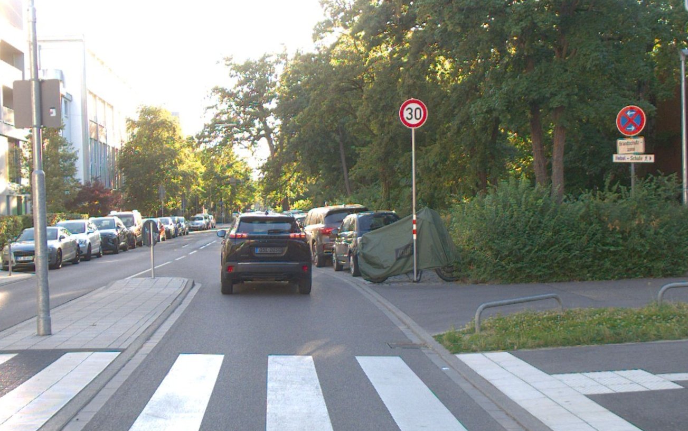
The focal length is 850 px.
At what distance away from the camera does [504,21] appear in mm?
17577

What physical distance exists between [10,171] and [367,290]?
44.2 metres

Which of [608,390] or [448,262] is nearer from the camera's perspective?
[608,390]

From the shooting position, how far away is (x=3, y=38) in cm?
5536

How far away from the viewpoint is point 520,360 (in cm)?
917

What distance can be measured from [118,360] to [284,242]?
7.03 meters

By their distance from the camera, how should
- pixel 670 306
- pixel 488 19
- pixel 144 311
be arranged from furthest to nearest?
1. pixel 488 19
2. pixel 144 311
3. pixel 670 306

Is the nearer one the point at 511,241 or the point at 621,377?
the point at 621,377

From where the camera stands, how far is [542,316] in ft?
36.8

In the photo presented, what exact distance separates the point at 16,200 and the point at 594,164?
37.8 metres

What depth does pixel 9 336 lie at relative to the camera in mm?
10995

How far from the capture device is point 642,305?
12.0 meters

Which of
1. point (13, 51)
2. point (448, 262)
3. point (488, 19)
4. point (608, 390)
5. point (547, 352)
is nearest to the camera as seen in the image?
point (608, 390)

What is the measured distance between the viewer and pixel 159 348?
9898 millimetres

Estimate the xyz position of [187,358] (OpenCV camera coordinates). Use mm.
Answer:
(-1712, 1490, 9267)

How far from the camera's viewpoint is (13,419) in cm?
633

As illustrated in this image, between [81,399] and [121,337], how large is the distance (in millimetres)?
3463

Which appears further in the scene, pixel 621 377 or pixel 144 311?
pixel 144 311

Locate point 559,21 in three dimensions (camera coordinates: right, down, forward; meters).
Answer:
(4.24, -3.63, 17.00)

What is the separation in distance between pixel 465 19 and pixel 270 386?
35.5 ft

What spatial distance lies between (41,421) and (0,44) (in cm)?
5397

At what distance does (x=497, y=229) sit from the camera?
17835 millimetres

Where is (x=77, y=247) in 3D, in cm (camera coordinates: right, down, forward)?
(-966, 111, 3055)
